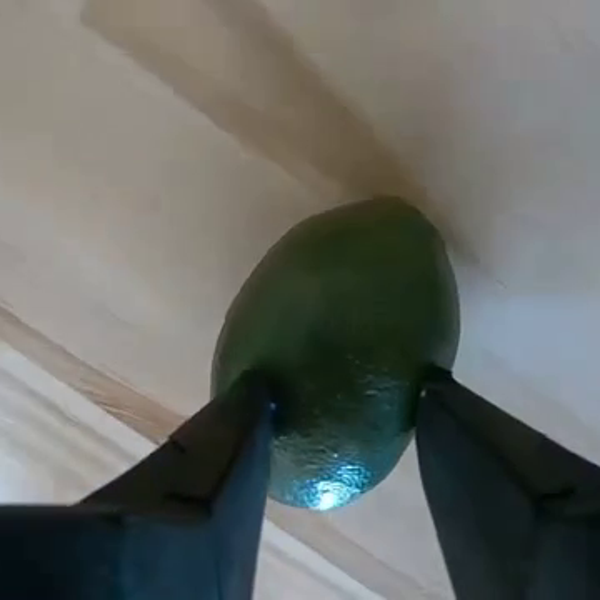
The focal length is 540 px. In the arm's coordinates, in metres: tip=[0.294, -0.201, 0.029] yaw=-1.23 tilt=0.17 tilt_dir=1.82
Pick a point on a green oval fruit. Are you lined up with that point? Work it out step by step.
Green oval fruit: pixel (340, 340)
Where the gripper would land: (346, 398)
Gap right in the picture ≈ -0.001 m
Gap up in the picture ≈ 0.014 m
Picture right, in the arm's axes = (cos(yaw), sin(yaw)) = (cos(-1.23), sin(-1.23)) = (0.334, -0.942)
Picture up, in the arm's axes = (-sin(yaw), cos(yaw)) = (0.942, 0.334)
Move = gap right × picture right + gap up × picture up = -0.001 × (0.334, -0.942) + 0.014 × (0.942, 0.334) = (0.013, 0.006) m
Target = tip + move = (0.294, -0.201) + (0.013, 0.006) = (0.307, -0.195) m
Length of the move = √(0.013² + 0.006²) = 0.014 m
Lined up (within 0.02 m)? 0.014 < 0.02, so yes
